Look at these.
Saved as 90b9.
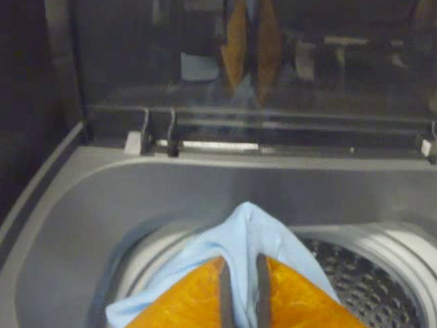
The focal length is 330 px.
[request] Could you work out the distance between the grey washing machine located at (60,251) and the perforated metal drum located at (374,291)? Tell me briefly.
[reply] roughly 22.6 centimetres
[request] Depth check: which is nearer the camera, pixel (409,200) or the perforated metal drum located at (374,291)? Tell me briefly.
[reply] The perforated metal drum located at (374,291), it seems.
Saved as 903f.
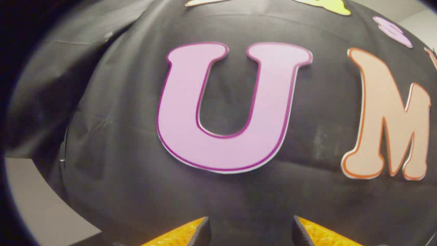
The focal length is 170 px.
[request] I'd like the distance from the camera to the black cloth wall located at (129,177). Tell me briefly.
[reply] 36.6 centimetres.
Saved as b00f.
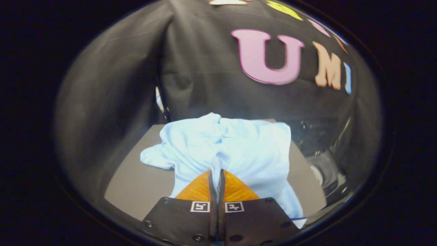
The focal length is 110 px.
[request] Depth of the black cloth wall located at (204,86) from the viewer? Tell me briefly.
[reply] 45.1 centimetres.
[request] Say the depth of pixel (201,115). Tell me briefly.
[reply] 52.5 centimetres.
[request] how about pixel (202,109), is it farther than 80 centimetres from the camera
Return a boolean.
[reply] False
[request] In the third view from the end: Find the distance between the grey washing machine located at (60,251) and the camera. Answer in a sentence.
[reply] The camera is 19.9 centimetres from the grey washing machine located at (60,251).
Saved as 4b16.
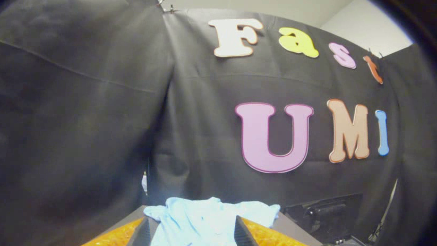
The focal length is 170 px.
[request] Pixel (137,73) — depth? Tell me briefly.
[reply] Roughly 51.0 centimetres from the viewpoint.
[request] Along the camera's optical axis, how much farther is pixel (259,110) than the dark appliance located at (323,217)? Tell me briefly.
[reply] Pixel (259,110) is farther by 28.8 centimetres.
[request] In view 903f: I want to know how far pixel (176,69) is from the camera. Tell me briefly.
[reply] Around 38.4 centimetres.
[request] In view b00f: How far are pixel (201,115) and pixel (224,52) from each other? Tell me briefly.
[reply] Best guess: 34.8 centimetres.
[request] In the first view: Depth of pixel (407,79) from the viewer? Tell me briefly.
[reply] 20.5 centimetres from the camera.
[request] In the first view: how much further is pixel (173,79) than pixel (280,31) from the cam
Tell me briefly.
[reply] Around 3.5 centimetres, I think.
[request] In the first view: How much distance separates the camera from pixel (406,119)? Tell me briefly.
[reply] Around 22.8 centimetres.
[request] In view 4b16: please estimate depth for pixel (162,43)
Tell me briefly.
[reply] The camera is 66.9 centimetres from pixel (162,43).
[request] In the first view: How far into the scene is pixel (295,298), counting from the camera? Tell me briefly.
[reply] Its depth is about 10.3 centimetres.
